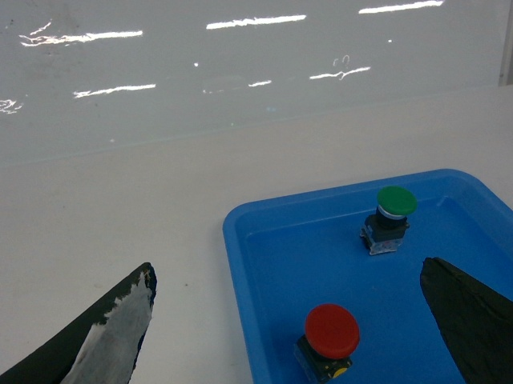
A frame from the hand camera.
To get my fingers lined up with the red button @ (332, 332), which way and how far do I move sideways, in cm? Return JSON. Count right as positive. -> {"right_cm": 3.8}
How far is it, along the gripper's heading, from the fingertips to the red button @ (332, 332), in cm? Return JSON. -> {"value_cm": 7.3}
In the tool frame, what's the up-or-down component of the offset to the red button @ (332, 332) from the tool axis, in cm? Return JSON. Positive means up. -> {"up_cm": -12.1}
